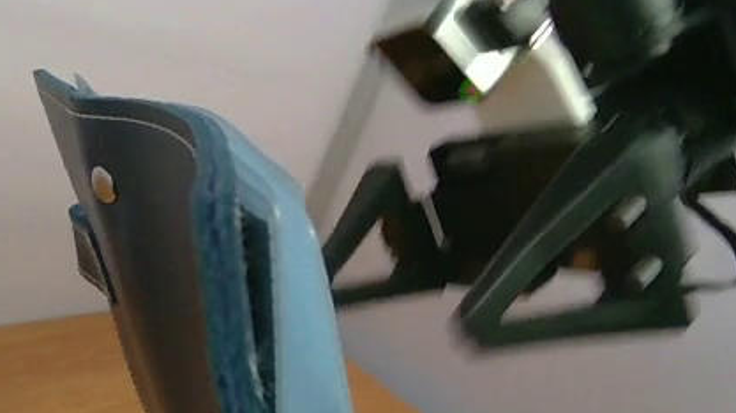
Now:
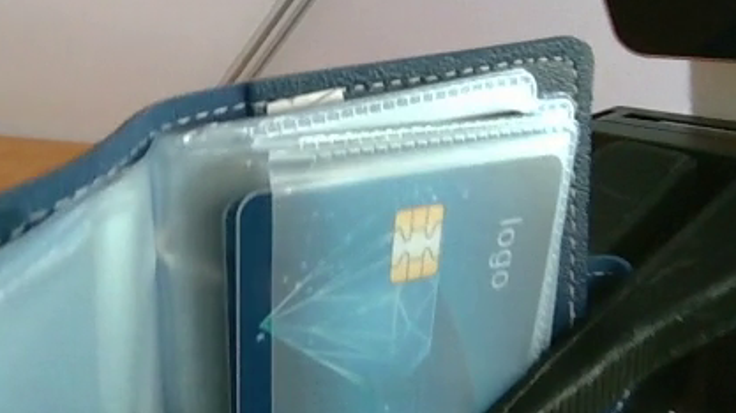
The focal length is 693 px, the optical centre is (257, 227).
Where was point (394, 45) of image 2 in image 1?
hidden
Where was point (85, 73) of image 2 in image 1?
hidden
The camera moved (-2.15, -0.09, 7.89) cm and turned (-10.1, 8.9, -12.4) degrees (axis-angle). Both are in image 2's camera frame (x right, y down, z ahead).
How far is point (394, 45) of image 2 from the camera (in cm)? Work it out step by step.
Same point in image 1: hidden, so can't triangulate
Estimated depth ≈ 82.2 cm
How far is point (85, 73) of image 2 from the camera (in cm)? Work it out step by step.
Same point in image 1: hidden, so can't triangulate
Estimated depth ≈ 75.1 cm
